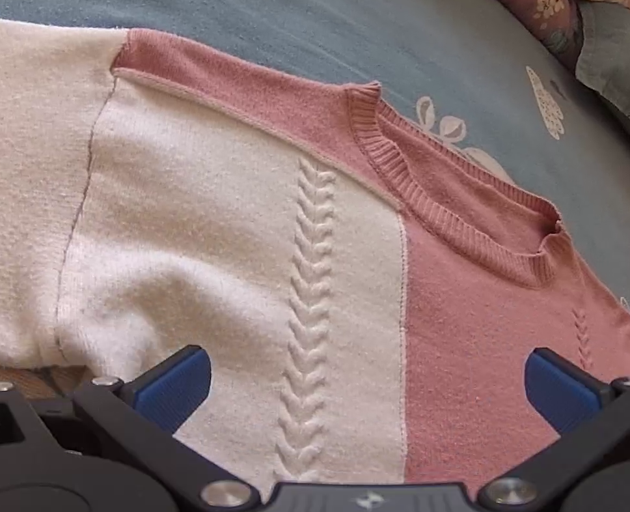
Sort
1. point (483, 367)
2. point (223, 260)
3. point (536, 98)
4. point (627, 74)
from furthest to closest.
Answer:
point (627, 74) → point (536, 98) → point (483, 367) → point (223, 260)

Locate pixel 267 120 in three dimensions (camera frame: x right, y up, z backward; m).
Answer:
(-0.025, 0.069, -0.242)

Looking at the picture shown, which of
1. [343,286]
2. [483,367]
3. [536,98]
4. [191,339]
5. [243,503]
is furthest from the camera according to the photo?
[536,98]

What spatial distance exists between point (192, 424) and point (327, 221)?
0.119 meters

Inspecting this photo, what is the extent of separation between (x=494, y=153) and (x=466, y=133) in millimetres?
34

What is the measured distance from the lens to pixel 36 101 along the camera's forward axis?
0.547 ft

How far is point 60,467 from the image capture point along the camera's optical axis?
0.062 m

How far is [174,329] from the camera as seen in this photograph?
16.9 cm

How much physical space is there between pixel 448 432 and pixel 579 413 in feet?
0.435

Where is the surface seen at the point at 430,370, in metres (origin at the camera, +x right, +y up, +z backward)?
(0.057, -0.058, -0.234)

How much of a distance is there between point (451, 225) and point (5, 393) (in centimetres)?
26.1

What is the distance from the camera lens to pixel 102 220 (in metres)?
0.167

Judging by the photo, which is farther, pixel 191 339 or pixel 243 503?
pixel 191 339

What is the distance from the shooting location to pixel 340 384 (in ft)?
0.661

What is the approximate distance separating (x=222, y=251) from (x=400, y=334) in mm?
97

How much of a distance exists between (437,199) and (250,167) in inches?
5.34

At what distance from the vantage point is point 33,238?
149 millimetres

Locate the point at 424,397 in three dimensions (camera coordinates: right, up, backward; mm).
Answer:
(52, -69, -224)

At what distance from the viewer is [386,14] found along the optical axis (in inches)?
15.42

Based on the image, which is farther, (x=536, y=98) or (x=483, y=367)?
(x=536, y=98)

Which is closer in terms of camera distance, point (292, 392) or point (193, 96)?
point (292, 392)

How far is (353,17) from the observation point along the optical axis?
352 millimetres

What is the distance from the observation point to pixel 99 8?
210mm
